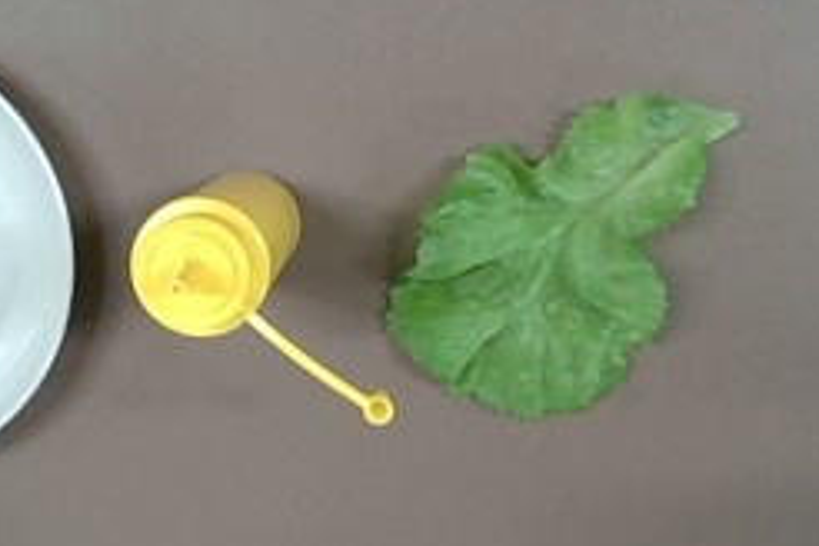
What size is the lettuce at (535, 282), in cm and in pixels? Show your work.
Physical size: about 14.2 cm
Edges: (492, 406), (598, 105)
Size in the image = sqrt((598 - 492)^2 + (406 - 105)^2) = 319 px
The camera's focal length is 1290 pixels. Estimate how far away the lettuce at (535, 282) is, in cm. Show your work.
Distance = focal length * physical size / size in the image = 1290 * 14.2 / 319 = 57.4 cm
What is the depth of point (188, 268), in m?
0.432
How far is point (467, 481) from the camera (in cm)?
59.5
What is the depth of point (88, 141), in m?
0.572
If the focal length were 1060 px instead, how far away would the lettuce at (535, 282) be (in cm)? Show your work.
Distance = focal length * physical size / size in the image = 1060 * 14.2 / 319 = 47.2 cm
